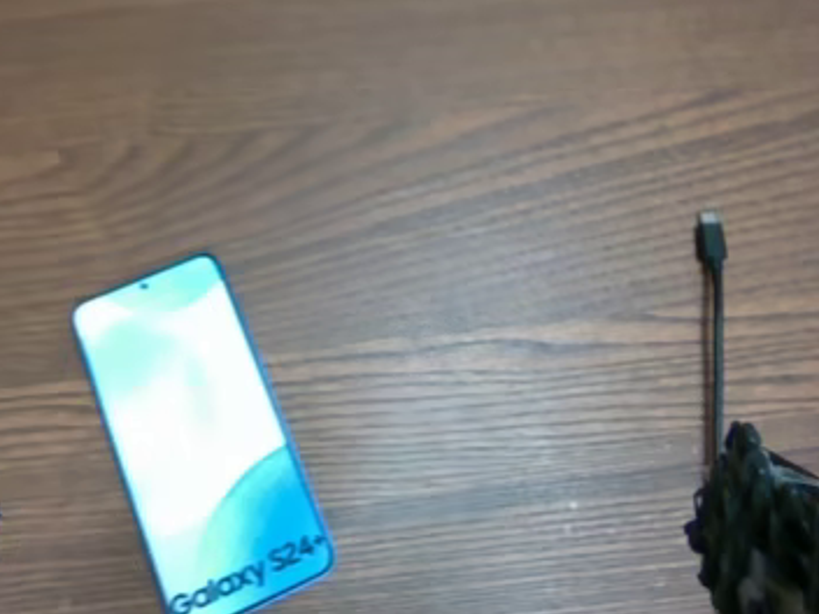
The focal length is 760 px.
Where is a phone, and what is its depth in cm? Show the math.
Pixel: (240, 547)
Opposite edges: (121, 475), (281, 411)
Span in the image = sqrt((281 - 121)**2 + (475 - 411)**2) = 172 px
Physical span ~ 7.6 cm
Depth = focal length * physical span / span in the image = 760 * 7.6 / 172 = 33.6 cm
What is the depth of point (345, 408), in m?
0.358
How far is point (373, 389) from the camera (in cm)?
36.2
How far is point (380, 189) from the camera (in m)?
0.398
